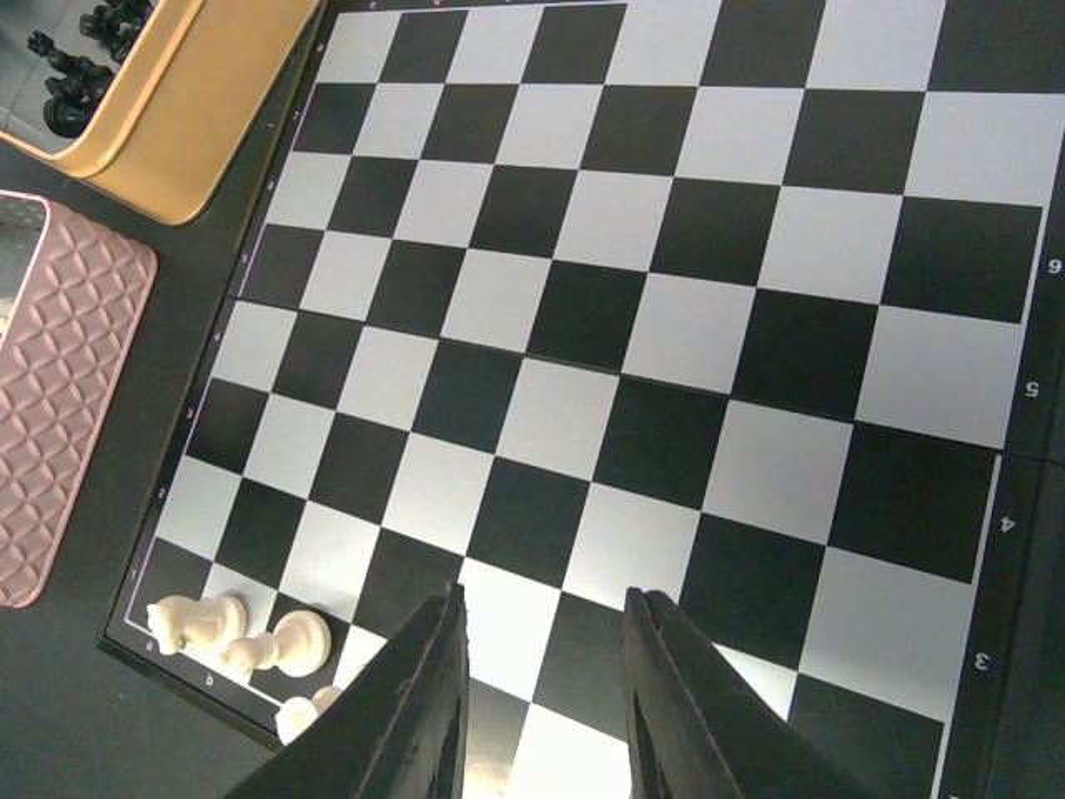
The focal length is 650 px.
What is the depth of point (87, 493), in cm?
28.4
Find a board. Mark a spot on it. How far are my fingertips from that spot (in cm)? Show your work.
Where the fingertips would meet: pixel (544, 628), depth ≈ 9.6 cm
Board: pixel (649, 295), depth ≈ 19.3 cm
Ahead = object depth - fingertip depth = 19.3 - 9.6 = 9.7 cm
Right of the fingertips ≈ 3.4 cm
Down from the fingertips ≈ -6.5 cm
Total distance = √(ahead² + right² + down²) = √(9.7² + 3.4² + (-6.5)²) = 12.2 cm
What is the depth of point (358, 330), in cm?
22.9
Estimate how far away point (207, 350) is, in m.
0.255
